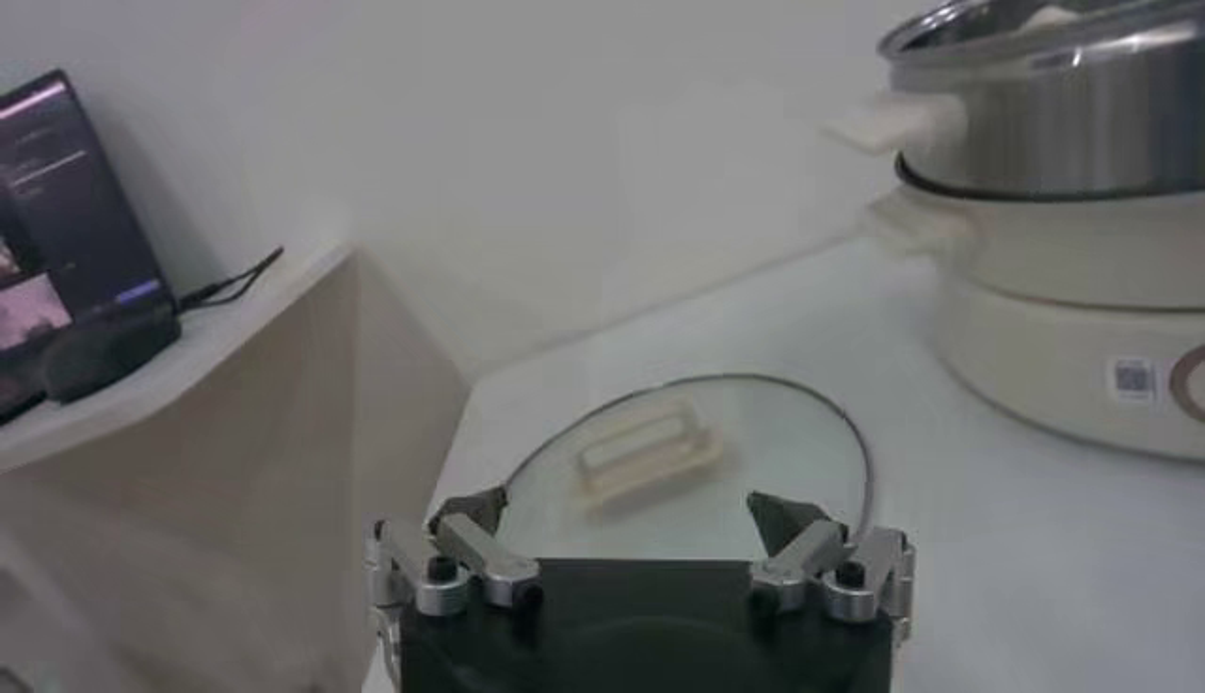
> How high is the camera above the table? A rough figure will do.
278 millimetres.
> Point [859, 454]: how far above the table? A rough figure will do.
0 millimetres.
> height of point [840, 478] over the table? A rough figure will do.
0 millimetres.
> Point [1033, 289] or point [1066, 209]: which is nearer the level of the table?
Point [1033, 289].
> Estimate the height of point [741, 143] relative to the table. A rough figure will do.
136 millimetres.
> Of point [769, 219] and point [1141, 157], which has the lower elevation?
Point [769, 219].
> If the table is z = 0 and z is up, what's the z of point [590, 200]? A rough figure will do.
137 millimetres.
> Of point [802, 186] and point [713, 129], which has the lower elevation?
Point [802, 186].
